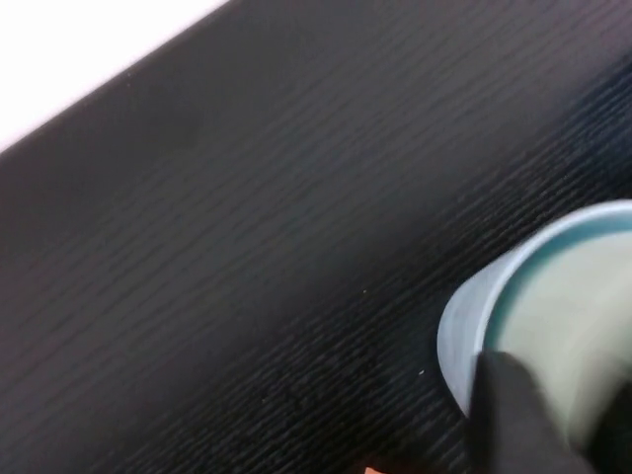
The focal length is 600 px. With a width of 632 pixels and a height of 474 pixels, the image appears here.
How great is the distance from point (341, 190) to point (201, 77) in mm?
84

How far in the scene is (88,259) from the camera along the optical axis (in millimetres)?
252

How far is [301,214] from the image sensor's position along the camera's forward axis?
25.5 cm

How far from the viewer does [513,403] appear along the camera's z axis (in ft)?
0.30

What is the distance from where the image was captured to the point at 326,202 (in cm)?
25.6

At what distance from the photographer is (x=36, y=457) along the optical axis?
0.23 m

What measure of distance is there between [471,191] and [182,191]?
12.3 centimetres

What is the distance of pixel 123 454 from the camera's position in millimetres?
224

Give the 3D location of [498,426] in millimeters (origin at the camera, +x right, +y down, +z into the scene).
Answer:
(26, 27, 88)

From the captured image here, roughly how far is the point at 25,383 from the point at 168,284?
0.07 meters

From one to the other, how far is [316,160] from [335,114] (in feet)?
0.08

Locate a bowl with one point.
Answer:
(568, 337)

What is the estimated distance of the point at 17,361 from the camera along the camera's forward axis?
23.9cm

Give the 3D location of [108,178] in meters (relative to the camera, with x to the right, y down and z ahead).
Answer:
(-0.091, -0.028, 0.262)

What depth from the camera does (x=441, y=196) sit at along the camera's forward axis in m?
0.25
